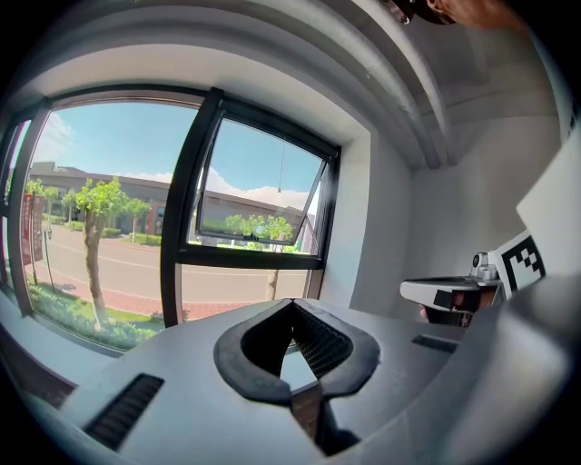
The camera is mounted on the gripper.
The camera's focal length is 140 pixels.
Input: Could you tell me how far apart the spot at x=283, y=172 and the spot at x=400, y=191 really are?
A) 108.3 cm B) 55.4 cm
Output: A
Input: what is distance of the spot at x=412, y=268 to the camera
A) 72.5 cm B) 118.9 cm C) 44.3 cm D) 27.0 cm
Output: B
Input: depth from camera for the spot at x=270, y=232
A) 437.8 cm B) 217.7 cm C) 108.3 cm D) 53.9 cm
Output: C
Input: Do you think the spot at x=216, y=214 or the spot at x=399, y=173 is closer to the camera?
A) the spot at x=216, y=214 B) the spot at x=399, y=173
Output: A
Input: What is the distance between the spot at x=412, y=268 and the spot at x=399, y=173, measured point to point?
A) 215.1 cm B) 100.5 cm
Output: B
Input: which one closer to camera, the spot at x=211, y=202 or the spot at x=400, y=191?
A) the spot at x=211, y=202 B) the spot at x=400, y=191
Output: A
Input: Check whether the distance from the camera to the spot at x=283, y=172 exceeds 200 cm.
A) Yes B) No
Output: B
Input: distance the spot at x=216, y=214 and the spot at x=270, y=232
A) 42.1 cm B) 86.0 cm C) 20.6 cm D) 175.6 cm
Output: A
